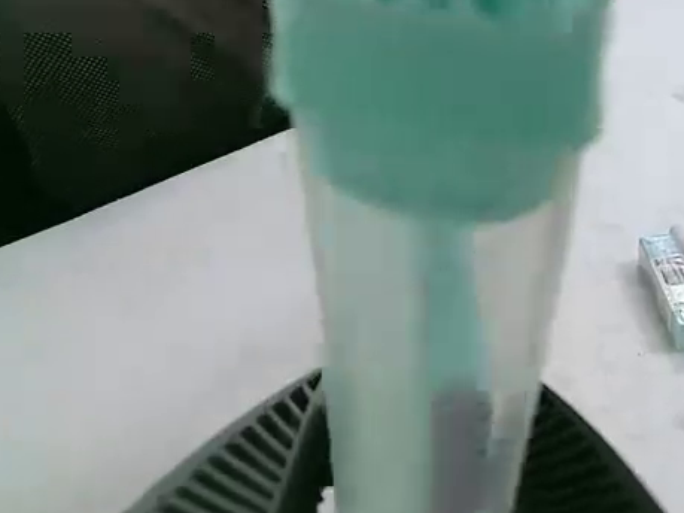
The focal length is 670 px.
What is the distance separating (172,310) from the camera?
0.364m

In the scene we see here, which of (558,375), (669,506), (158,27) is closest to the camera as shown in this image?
(669,506)

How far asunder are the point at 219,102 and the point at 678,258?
1.478ft

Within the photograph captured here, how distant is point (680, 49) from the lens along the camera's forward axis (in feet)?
1.515

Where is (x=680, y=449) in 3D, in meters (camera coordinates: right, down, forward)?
(0.123, 0.070, 0.240)

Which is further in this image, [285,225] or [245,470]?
[285,225]

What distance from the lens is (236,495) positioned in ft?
0.307

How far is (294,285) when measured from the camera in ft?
1.176

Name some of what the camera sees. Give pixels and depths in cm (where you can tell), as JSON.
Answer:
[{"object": "small teal block", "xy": [677, 290], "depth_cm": 27.9}, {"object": "pouch", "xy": [432, 82]}]

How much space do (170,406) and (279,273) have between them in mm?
92

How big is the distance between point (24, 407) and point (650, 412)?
0.281 meters

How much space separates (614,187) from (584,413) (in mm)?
153

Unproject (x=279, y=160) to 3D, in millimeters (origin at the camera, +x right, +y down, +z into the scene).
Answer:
(-43, -66, 461)

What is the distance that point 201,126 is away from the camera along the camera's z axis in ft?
2.079

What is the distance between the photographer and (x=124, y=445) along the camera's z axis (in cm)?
30.2

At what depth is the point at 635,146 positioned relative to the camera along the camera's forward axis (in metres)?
0.386

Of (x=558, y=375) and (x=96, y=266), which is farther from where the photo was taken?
(x=96, y=266)

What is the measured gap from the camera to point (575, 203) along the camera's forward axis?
14.07 inches
